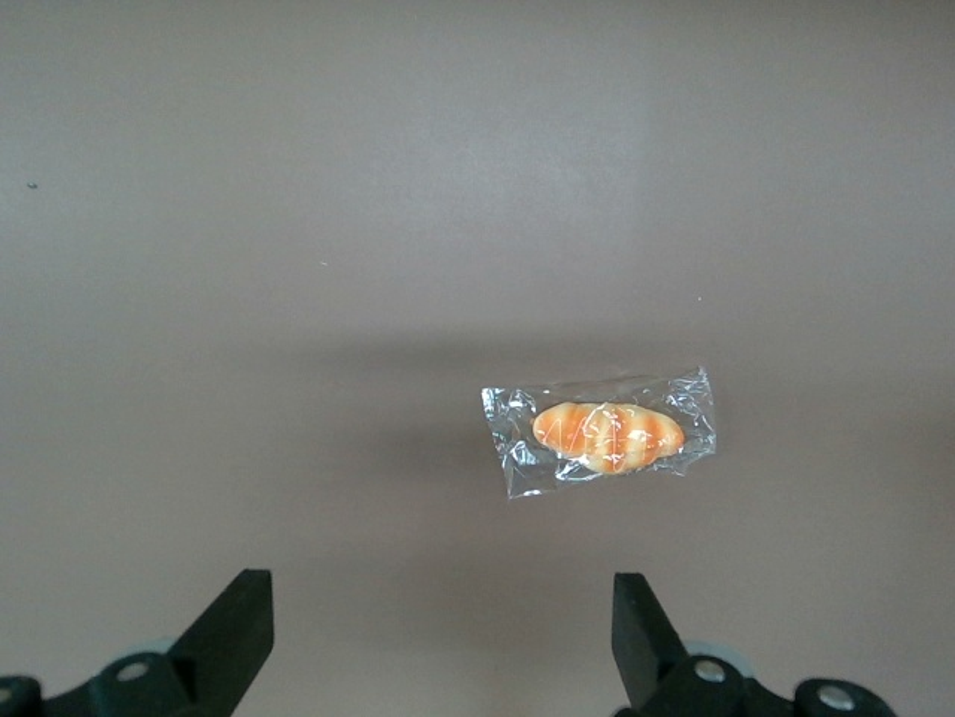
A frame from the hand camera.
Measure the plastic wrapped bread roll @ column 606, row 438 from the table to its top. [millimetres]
37 mm

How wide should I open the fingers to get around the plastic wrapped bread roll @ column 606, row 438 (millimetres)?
62 mm

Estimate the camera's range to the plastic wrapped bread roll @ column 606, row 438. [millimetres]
502 mm

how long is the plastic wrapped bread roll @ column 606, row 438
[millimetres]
130 mm

